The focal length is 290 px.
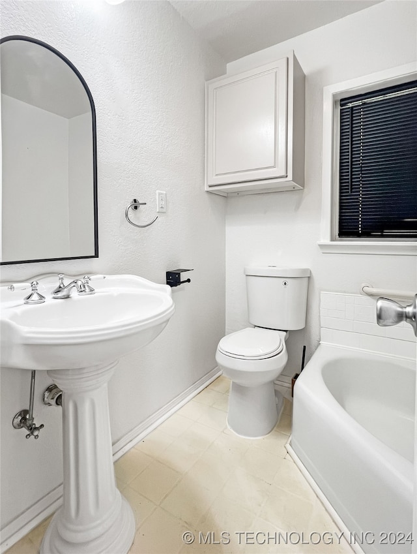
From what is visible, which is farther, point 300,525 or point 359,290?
point 359,290

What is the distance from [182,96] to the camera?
175 centimetres

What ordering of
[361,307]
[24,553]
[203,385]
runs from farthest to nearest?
[203,385], [361,307], [24,553]

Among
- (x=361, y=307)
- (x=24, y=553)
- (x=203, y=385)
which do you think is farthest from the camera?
(x=203, y=385)

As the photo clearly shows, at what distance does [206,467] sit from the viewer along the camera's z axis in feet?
4.51

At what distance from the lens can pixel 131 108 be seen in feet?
4.68

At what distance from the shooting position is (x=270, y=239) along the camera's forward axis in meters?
2.07

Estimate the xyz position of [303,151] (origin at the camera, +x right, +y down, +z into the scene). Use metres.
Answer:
(0.60, -0.79, 1.86)

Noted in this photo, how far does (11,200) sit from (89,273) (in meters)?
0.39

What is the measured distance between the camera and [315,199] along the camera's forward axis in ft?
6.18

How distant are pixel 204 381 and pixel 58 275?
1346 millimetres

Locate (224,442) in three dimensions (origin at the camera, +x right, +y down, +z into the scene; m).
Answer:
(0.08, 0.86, 1.53)

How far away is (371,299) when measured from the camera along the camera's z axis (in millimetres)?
1730

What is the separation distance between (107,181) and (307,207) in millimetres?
1249

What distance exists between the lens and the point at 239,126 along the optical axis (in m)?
1.82

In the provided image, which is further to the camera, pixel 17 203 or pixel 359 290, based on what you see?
pixel 359 290

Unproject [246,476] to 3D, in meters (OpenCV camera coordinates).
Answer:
(0.17, 0.89, 1.32)

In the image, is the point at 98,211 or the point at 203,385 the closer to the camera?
the point at 98,211

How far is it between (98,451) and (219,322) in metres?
1.35

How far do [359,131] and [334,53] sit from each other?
485mm

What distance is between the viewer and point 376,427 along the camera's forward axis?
4.81 feet

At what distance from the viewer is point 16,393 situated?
1.04 meters

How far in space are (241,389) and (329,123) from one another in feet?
5.41
